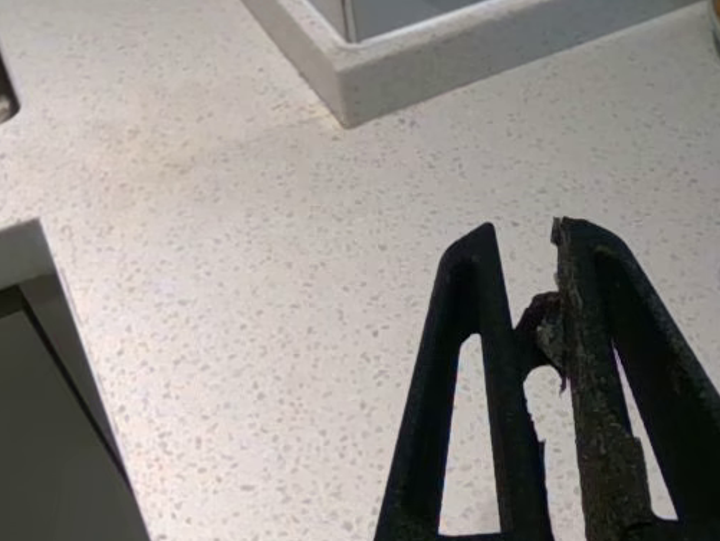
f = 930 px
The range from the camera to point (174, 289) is 47 centimeters.
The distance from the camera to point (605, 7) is 57 centimeters.
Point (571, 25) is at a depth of 57 centimeters.
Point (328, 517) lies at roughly 37 centimeters from the camera.
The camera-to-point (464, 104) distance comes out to 55 centimeters.
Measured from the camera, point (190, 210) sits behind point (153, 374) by 8 centimeters.
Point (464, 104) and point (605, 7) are 12 centimeters apart.
